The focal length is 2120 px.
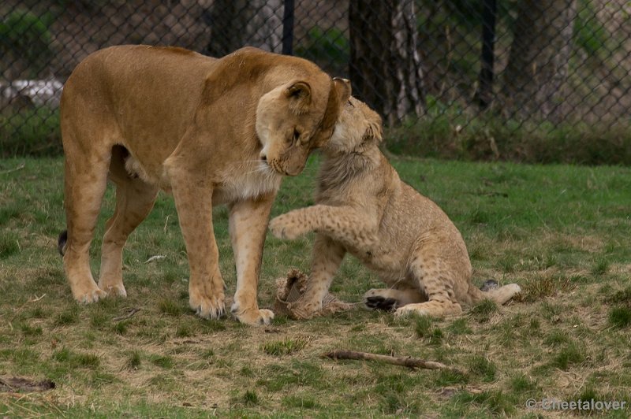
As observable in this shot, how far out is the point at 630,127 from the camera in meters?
20.8

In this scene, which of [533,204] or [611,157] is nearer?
[533,204]

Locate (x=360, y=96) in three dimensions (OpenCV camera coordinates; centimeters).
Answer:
(45, -112, 2105)

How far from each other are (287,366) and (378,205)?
8.55 feet

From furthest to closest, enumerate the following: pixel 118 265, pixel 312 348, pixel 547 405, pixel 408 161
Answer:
pixel 408 161 → pixel 118 265 → pixel 312 348 → pixel 547 405

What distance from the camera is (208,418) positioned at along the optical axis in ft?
25.0

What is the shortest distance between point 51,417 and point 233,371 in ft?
5.17

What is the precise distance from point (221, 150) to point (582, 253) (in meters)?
4.00

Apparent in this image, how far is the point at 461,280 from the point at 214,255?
146cm

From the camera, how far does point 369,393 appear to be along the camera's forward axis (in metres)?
8.37

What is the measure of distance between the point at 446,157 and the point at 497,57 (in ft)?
7.04

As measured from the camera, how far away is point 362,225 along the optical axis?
11125 mm

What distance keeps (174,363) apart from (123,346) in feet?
1.89

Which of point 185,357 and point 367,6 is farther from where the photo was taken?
point 367,6

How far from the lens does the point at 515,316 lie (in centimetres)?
1034

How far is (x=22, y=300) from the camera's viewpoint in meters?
11.2

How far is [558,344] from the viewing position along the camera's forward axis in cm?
955

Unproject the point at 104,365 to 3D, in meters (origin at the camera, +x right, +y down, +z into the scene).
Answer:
(-0.90, 0.66, 9.05)

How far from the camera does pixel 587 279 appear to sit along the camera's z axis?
11.9 meters

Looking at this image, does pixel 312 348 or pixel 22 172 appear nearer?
pixel 312 348

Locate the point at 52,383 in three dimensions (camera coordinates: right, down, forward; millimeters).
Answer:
(-1025, 681, 8273)

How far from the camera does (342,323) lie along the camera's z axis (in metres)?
10.7

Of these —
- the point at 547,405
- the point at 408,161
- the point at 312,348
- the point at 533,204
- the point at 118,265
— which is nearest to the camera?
the point at 547,405
